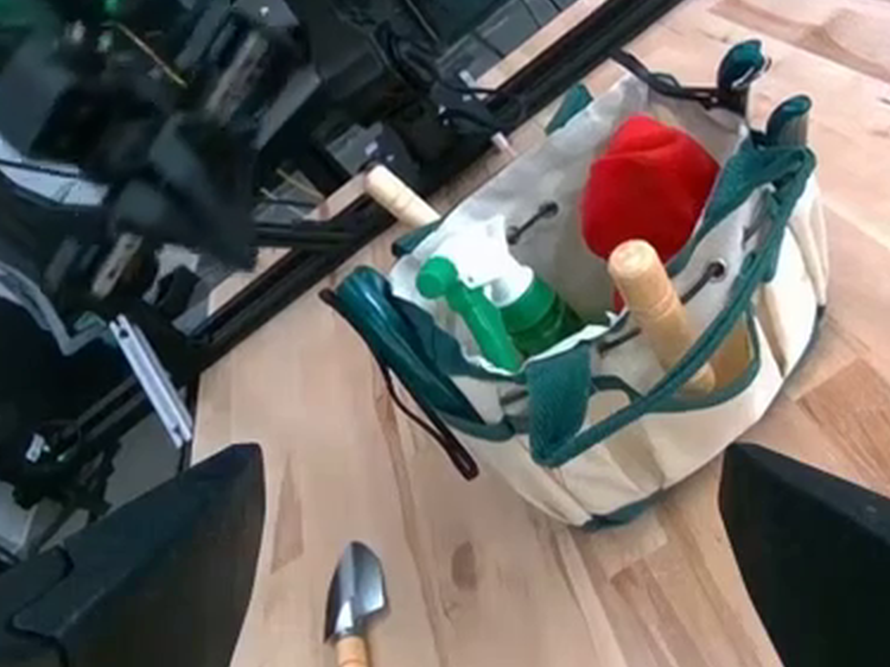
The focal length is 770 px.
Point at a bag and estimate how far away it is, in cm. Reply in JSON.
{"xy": [592, 430], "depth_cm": 28.8}
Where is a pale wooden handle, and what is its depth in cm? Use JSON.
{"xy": [639, 271], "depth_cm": 24.4}
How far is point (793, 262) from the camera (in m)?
0.33
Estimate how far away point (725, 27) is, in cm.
65.0
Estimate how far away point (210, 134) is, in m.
0.39
